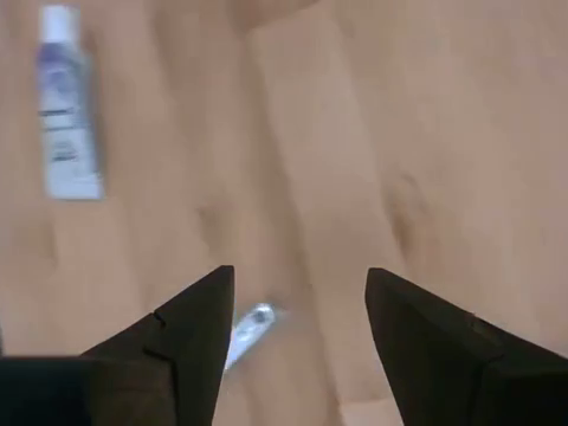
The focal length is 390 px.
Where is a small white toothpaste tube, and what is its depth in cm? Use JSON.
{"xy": [73, 176], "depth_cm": 21.1}
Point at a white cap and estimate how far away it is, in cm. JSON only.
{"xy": [59, 25], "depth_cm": 19.8}
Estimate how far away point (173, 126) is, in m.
0.204
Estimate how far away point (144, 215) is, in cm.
20.9
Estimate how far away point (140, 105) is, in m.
0.209
